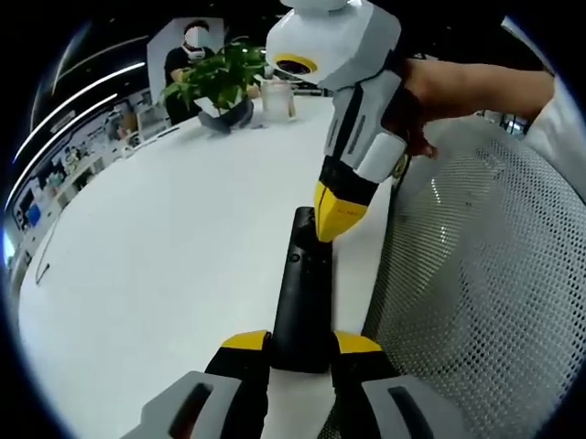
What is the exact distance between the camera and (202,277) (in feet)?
0.530

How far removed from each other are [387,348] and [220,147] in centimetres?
48.5

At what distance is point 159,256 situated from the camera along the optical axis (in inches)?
6.94

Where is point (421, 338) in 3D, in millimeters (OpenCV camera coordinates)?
(84, 72, 105)

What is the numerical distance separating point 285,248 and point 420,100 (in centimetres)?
17.3

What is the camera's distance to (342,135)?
0.410 feet

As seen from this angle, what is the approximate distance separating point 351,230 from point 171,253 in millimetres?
201

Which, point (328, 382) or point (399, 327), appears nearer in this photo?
point (328, 382)

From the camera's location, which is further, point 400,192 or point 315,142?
point 315,142

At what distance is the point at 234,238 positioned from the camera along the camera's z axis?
0.641 ft

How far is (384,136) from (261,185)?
8.20 inches

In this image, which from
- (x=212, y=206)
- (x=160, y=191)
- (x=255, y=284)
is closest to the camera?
(x=255, y=284)

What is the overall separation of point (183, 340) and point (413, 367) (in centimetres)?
17.4

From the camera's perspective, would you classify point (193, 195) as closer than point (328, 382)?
No

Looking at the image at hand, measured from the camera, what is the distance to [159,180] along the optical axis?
307mm

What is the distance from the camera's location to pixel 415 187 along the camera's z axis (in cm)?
21.1

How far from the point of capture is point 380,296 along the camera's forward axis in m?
0.164

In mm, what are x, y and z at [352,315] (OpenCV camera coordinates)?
(38, 60, 138)

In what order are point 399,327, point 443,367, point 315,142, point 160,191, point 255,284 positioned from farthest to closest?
point 315,142 > point 160,191 > point 255,284 > point 399,327 > point 443,367

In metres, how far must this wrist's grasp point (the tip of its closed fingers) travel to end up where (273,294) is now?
0.036

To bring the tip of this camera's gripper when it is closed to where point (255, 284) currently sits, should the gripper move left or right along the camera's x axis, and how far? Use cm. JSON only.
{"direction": "left", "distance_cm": 3.9}

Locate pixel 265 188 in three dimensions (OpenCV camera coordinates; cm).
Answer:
(-5.3, -6.7, 25.9)

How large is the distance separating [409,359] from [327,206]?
126 mm

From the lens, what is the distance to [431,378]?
3.00 inches

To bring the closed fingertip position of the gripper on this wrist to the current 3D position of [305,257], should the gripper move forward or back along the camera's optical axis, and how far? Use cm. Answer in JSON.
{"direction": "forward", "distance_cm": 3.1}

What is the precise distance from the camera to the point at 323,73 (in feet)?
0.306

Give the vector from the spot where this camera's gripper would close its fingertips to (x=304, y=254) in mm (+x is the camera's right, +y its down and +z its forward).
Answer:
(3, -36, 32)
